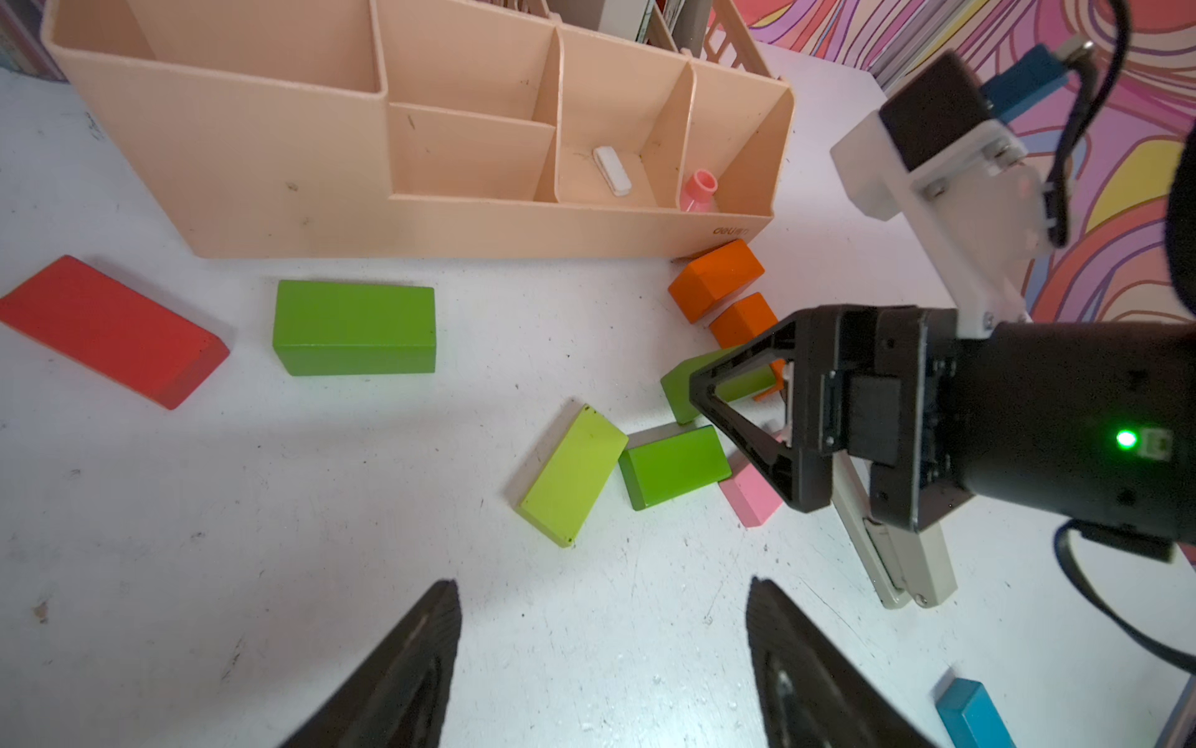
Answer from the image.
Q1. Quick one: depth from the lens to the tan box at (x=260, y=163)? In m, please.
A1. About 0.154 m

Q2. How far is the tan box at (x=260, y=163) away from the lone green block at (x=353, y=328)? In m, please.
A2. About 0.063 m

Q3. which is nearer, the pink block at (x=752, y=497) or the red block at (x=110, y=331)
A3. The red block

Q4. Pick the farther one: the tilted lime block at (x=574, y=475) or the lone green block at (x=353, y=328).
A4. The tilted lime block

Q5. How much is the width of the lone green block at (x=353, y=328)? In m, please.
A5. About 0.038 m

